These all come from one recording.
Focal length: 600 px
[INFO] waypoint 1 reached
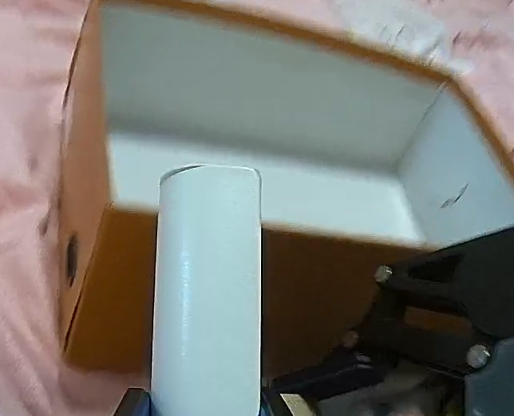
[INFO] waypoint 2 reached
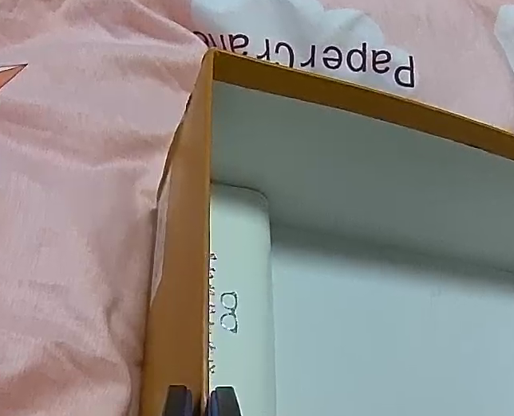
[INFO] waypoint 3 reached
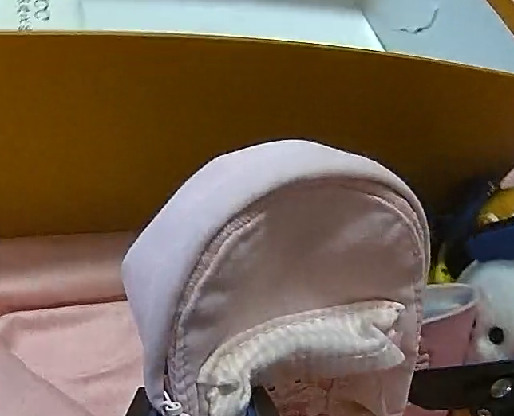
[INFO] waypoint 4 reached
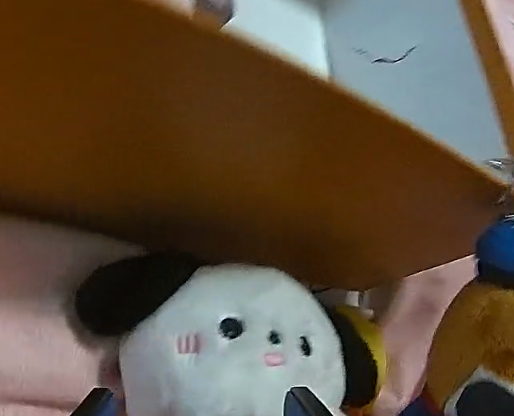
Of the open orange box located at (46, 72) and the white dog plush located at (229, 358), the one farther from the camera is the white dog plush.
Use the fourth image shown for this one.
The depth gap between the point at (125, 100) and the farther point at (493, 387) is 1.9 in.
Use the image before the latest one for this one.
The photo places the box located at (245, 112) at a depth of 9.1 in.
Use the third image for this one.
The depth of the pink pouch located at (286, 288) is 5.5 in.
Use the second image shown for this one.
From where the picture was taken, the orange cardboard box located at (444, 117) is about 11.2 in away.
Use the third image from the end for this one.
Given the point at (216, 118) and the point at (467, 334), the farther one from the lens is the point at (467, 334).
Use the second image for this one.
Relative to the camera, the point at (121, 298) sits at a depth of 10.9 in.
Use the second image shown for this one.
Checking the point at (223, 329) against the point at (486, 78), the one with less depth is the point at (223, 329).
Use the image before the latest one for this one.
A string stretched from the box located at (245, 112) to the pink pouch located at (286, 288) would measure 4.3 in.
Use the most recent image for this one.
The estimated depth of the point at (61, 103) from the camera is 5.3 in.
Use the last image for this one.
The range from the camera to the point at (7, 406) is 6.6 in.
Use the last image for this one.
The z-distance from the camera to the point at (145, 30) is 4.5 in.
